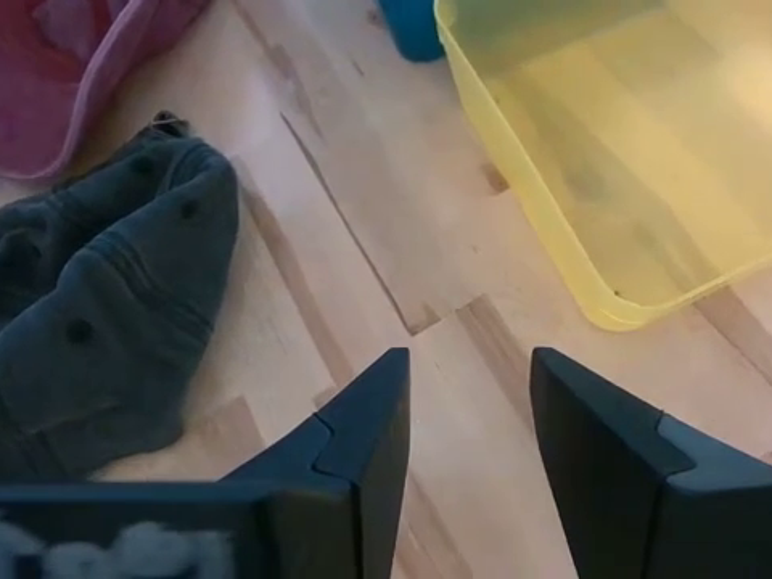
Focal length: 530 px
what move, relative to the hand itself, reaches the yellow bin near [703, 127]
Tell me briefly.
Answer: 13.6 cm to the right, 3.9 cm up and 20.0 cm forward.
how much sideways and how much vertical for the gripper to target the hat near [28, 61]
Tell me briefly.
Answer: Adjust 27.8 cm to the left and 7.7 cm up.
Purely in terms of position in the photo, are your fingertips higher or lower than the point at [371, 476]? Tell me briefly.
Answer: The fingertips are higher in the photo.
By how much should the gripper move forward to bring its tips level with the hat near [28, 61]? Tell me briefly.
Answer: About 27.7 cm, forward only.
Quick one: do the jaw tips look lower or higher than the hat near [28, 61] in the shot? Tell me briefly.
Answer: In the shot, the jaw tips appear lower than the hat near [28, 61].
